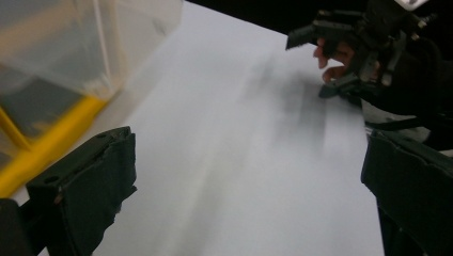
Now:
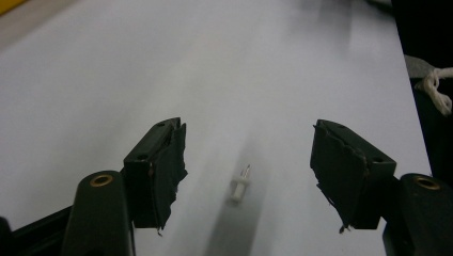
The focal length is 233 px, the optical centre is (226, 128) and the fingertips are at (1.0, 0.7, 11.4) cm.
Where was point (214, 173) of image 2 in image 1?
out of view
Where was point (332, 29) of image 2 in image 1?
[310, 128]
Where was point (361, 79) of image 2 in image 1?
[333, 176]
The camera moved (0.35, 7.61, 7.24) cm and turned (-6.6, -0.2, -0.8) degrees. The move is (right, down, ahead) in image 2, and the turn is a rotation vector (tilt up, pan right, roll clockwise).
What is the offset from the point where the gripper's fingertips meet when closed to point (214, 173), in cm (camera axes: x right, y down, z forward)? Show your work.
Same point in image 1: out of view, so can't triangulate
Estimated depth ≈ 13.9 cm
Right of the camera = (x − centre x) × depth ÷ focal length = (214 − 226) × 13.9 ÷ 233 = -0.7 cm
Down from the camera = (y − centre y) × depth ÷ focal length = (173 − 128) × 13.9 ÷ 233 = 2.7 cm
From the fingertips = (right, down, depth) − fingertips = (-0.7, 2.7, 13.9) − (1.0, 0.7, 11.4) = (-1.7, 2.0, 2.5) cm
Would the fingertips close on that exact spot? no
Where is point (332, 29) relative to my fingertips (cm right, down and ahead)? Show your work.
Same point in image 1: (310, 128)
Lens distortion: small
Without the rotation = (310, 128) rotated by (6.6, 0.2, 0.8) degrees = (312, 102)
Disparity in y = 102 − 29 = 73 px
Pixels from centre = 102 − 128 = -26 px
Depth = (focal length × move down − pixels from centre × move ahead) ÷ disparity = (233 × 7.61 − (-26) × 7.24) ÷ 73 = (1773.13 − (-188.24)) ÷ 73 = 1961.37 ÷ 73 = 26.9 cm
Right of the camera ≈ 12.3 cm
Down from the camera ≈ -11.5 cm
From the fingertips = (right, down, depth) − fingertips = (12.3, -11.5, 26.9) − (1.0, 0.7, 11.4) = (11.3, -12.2, 15.5) cm
Would the fingertips close on that exact spot? no
